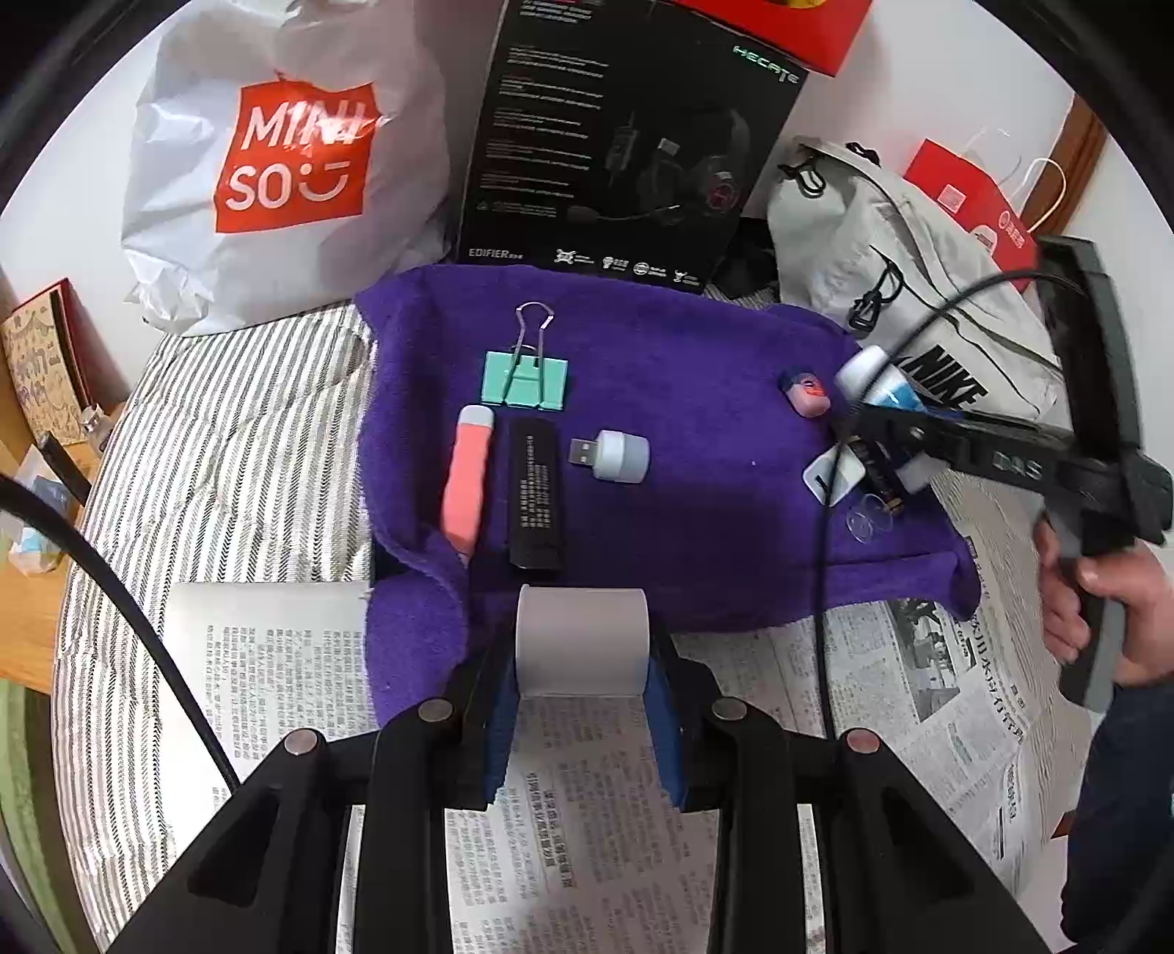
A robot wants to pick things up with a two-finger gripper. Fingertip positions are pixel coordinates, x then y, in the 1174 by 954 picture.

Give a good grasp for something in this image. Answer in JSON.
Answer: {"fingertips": [[768, 368], [834, 425]]}

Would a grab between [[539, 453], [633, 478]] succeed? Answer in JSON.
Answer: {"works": false, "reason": "finger_hits_object"}

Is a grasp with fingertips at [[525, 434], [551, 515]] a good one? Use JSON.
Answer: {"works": false, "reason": "misses"}

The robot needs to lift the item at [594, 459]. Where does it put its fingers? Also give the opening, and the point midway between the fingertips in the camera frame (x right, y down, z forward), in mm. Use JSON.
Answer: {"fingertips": [[547, 481], [657, 453]], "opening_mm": 61, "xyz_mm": [12, -20, 211]}

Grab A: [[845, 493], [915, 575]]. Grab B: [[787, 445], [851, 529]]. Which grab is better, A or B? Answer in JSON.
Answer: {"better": "B", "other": "finger_hits_object"}

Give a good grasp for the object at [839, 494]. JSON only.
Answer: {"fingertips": [[806, 447], [857, 504]]}

